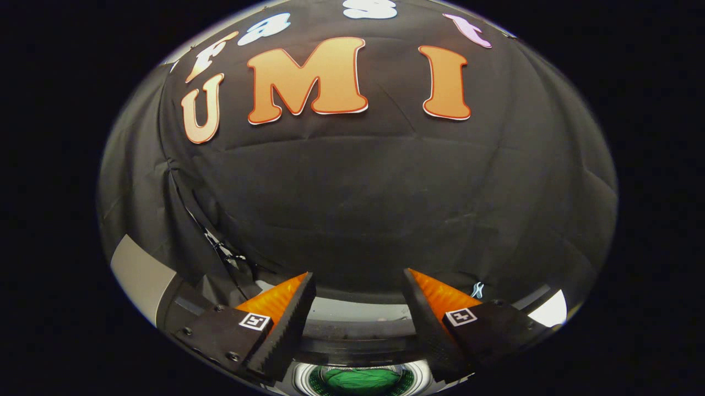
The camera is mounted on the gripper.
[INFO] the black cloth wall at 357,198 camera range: 57.4 cm
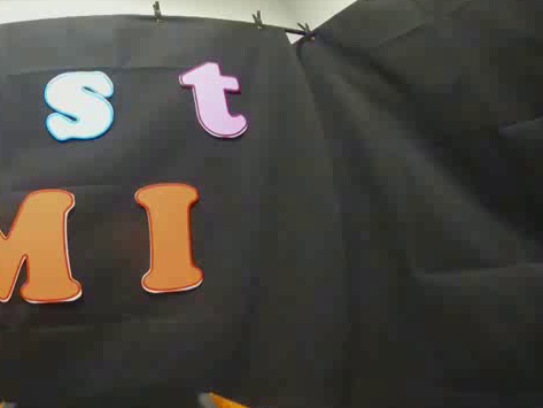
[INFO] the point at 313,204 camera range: 116.2 cm
